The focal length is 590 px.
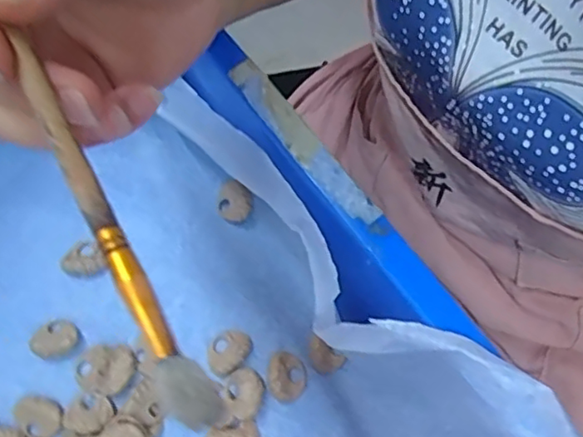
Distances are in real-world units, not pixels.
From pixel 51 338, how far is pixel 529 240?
23.8 cm

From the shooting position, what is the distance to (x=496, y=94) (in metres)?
0.22

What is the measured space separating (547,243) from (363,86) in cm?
21.9

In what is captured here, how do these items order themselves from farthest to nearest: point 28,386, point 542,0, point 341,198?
point 28,386, point 341,198, point 542,0

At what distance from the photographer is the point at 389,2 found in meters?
0.24

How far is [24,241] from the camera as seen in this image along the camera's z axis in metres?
0.32

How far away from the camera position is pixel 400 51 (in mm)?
253

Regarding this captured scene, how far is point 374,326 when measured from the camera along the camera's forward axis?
0.23 m

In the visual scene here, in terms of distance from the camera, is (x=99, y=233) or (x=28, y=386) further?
(x=28, y=386)

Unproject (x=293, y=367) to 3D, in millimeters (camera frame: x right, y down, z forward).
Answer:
(1, 73, 288)

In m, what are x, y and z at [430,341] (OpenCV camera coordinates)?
(0.052, 0.046, 0.219)

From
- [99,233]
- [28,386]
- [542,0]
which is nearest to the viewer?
[99,233]

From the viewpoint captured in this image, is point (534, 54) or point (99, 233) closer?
point (99, 233)

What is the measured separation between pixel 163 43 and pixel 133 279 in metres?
0.12

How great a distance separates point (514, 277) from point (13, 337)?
0.926 feet

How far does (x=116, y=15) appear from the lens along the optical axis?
0.678 feet

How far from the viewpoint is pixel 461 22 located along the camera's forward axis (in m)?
0.22

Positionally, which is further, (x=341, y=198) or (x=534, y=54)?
(x=341, y=198)

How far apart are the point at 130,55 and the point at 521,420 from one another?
19.5 centimetres

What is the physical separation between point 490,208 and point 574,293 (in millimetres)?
107

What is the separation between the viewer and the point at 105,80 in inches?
8.55

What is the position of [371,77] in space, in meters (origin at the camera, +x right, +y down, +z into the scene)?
(0.060, -0.106, 0.444)

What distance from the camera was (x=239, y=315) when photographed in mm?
303
